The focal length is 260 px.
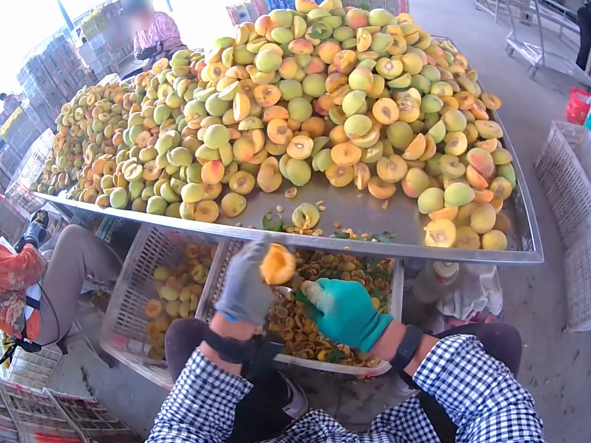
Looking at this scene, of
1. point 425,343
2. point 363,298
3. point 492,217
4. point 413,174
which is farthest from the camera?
point 413,174

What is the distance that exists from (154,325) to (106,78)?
1986mm

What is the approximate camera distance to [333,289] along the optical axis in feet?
1.107

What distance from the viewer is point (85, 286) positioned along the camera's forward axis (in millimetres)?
896

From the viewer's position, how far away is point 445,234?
41.8 cm

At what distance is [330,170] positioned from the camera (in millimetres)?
555

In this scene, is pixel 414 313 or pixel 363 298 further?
pixel 414 313

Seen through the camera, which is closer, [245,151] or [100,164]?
[245,151]

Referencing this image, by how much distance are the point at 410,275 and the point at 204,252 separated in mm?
761

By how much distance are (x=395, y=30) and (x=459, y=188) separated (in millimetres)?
436

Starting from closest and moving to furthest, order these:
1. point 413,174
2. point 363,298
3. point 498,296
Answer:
point 363,298
point 413,174
point 498,296

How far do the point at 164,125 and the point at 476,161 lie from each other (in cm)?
86.5

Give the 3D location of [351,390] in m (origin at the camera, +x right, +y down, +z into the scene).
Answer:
(0.165, 0.515, 0.665)

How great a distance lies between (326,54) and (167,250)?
859 mm

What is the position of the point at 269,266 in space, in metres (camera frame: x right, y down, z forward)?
(-0.039, 0.066, 0.388)

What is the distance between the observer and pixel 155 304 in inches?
31.47

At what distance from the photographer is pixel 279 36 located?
54.6 cm

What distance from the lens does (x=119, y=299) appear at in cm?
68.9

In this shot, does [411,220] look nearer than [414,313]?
Yes

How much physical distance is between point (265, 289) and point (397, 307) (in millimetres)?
318

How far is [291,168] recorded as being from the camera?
56.7 cm

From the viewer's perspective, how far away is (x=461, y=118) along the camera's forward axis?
18.84 inches

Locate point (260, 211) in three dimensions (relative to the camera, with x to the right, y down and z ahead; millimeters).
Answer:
(-78, -22, 595)
